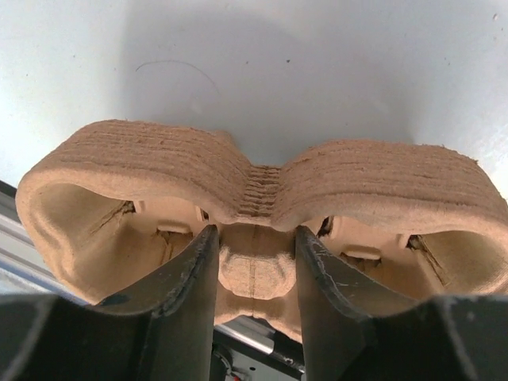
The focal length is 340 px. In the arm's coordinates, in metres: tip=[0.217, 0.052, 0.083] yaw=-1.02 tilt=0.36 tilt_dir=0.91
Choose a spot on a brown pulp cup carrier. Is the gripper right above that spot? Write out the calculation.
Brown pulp cup carrier: at (401, 204)
Where the gripper would land: (257, 232)
Error right in the picture ≈ 0.052 m
Error up in the picture ≈ 0.029 m
Picture right, in the arm's axes = (cos(yaw), sin(yaw)) = (cos(-1.02), sin(-1.02)) = (0.523, -0.852)
Picture up, in the arm's axes = (-sin(yaw), cos(yaw)) = (0.852, 0.523)
Move = error right × picture right + error up × picture up = 0.052 × (0.523, -0.852) + 0.029 × (0.852, 0.523) = (0.052, -0.029) m
New position = tip + move = (0.217, 0.052) + (0.052, -0.029) = (0.269, 0.023) m
Distance to move = √(0.052² + (-0.029)²) = 0.060 m
Lined up (within 0.02 m)? 0.060 ≥ 0.02, so no
